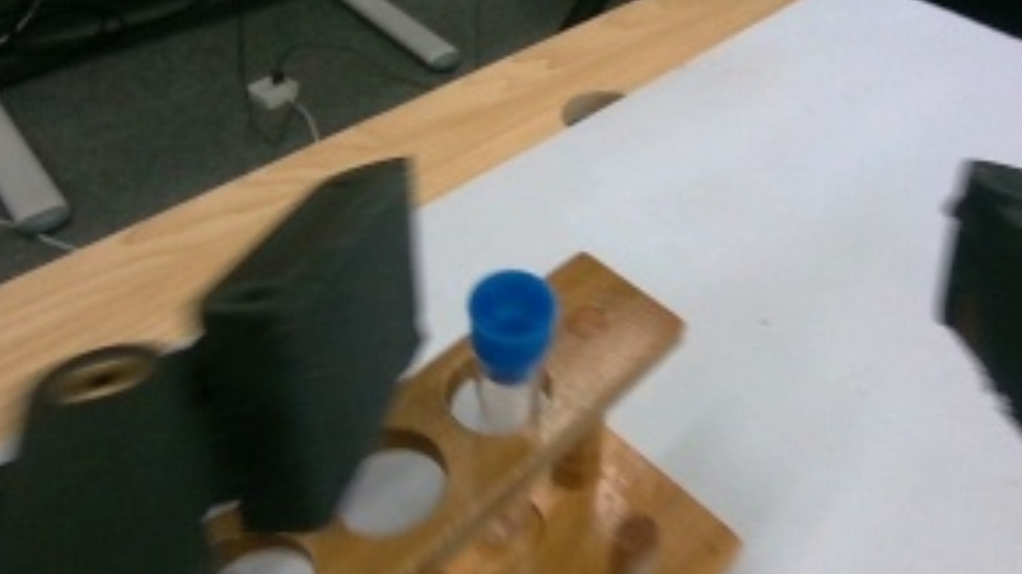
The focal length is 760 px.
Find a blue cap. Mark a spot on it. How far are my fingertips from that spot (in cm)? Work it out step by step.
Where the fingertips would meet: at (677, 233), depth ~ 11.4 cm
Blue cap: at (512, 302), depth ~ 14.1 cm
Forward = object depth - fingertip depth = 14.1 - 11.4 = 2.7 cm
Right of the fingertips ~ -2.8 cm
Down from the fingertips ~ 1.5 cm
Straight-line distance = sqrt(forward**2 + right**2 + down**2) = sqrt(2.7**2 + (-2.8)**2 + 1.5**2) = 4.2 cm
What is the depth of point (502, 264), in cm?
31.6
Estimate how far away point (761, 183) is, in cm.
36.9
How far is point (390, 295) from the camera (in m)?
0.084
